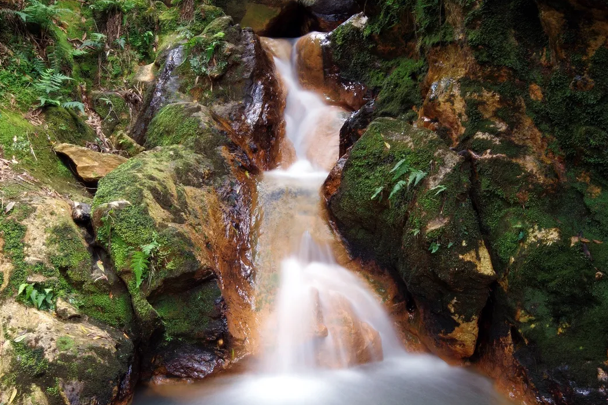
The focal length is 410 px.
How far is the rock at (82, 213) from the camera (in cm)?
497.3
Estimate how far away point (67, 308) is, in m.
4.207
